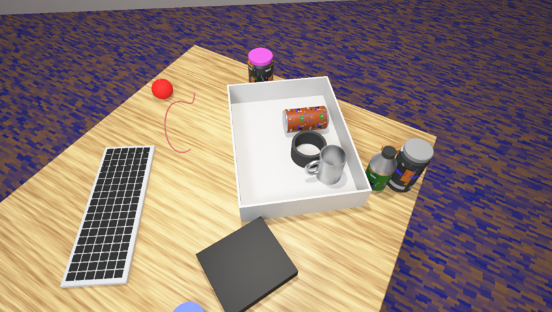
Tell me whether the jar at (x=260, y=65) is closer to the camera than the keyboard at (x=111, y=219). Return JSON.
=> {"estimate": false}
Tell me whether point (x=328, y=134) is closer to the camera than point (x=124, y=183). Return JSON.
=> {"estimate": false}
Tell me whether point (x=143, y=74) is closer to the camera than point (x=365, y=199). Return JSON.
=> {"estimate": false}
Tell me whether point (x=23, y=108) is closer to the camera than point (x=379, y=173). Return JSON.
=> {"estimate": false}
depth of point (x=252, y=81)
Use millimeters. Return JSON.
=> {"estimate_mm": 951}
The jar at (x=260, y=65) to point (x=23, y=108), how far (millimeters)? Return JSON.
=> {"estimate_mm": 2002}
